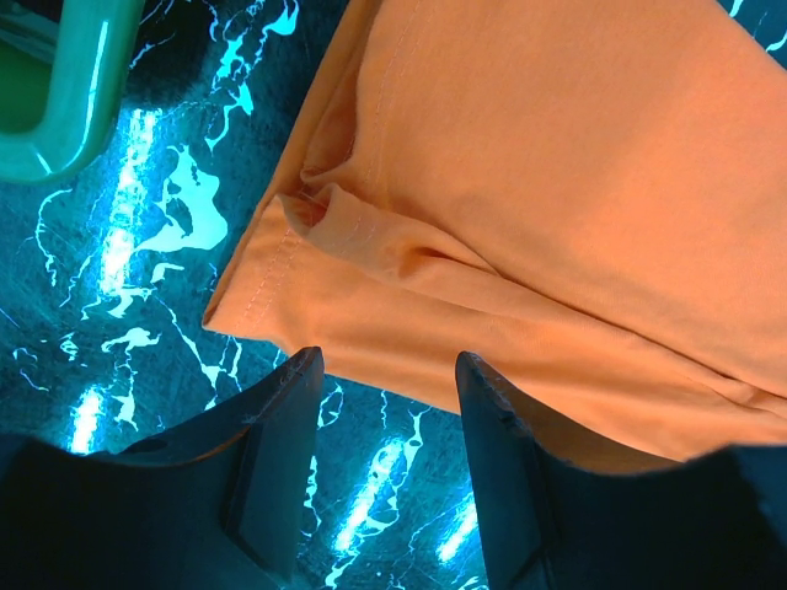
Measured against the claw, the green plastic tray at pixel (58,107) lies left.
Counting only the direction the gripper points, the orange cloth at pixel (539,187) is ahead of the jaw tips by 8 centimeters.
Relative to the end effector, the orange cloth falls on the right.
